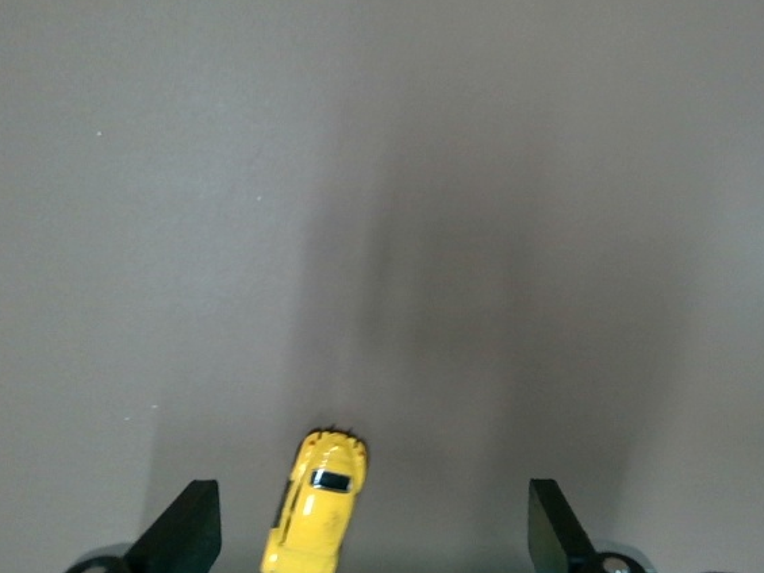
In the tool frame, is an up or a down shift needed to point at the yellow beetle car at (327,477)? down
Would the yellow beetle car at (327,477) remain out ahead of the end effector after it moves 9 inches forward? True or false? false
